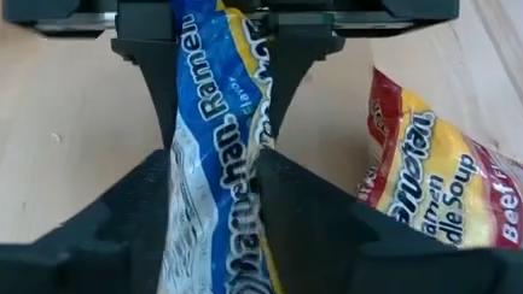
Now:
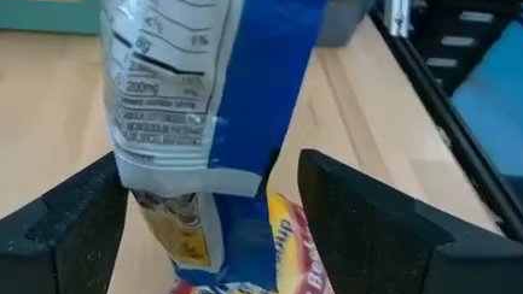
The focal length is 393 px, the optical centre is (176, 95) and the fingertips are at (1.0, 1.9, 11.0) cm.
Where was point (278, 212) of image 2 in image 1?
[455, 147]
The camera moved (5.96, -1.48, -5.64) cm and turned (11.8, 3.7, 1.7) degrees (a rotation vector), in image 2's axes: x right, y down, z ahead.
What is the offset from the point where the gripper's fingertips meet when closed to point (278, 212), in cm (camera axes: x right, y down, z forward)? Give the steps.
In image 1: (455, 147)
Lens distortion: small
Without the rotation = (455, 147) rotated by (-11.8, -3.7, -1.7) degrees = (433, 220)
Disparity in x = 433 - 278 = 155 px
Pixels from centre = 433 - 176 = 257 px
Depth = (focal length * move right - pixels from centre * move ahead) / disparity = (393 * 5.96 - 257 * (-5.64)) / 155 = (2342.28 - (-1449.48)) / 155 = 3791.76 / 155 = 24.5 cm
Right of the camera = (x - centre x) * depth / focal length = (278 - 176) * 24.5 / 393 = 6.4 cm
Down from the camera = (y - centre y) * depth / focal length = (212 - 95) * 24.5 / 393 = 7.3 cm
From the fingertips = (right, down, depth) - fingertips = (6.4, 7.3, 24.5) - (1.0, 1.9, 11.0) = (5.4, 5.4, 13.5) cm
Would closing now pinch that exact spot? no
